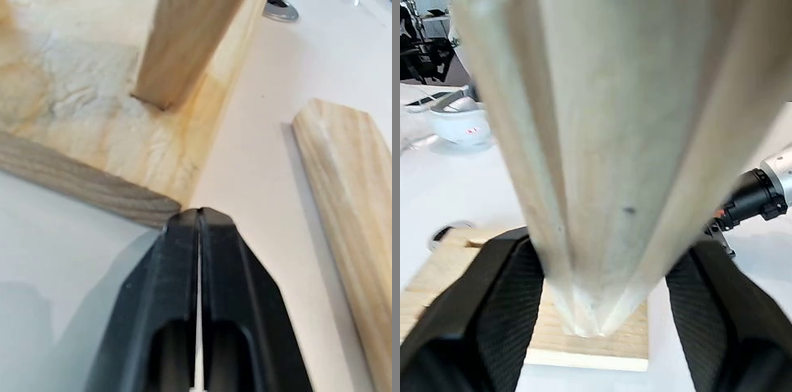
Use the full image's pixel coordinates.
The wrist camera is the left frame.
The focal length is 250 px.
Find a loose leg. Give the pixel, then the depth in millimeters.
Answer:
(368, 245), 100 millimeters

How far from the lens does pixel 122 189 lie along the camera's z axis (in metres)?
0.088

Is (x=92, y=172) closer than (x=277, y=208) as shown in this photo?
Yes

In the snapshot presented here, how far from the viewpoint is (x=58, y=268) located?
8.2cm

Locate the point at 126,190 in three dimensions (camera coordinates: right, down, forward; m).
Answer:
(-0.024, -0.002, 0.088)

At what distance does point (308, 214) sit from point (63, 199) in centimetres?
11.1

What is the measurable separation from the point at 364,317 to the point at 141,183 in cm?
9.8

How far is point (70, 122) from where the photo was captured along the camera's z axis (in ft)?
0.290

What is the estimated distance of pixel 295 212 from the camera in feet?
0.405

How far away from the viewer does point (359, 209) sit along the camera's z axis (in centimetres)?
11.0

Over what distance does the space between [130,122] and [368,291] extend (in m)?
0.112

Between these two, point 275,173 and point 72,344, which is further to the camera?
point 275,173

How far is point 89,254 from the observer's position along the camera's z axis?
0.282 feet

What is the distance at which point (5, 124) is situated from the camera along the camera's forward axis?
3.24 inches

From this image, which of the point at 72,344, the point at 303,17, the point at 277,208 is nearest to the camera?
the point at 72,344

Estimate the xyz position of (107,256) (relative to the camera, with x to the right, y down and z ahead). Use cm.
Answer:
(-3.2, 2.1, 8.7)

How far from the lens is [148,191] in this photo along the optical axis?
86 millimetres

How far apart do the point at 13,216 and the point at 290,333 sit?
0.093 meters
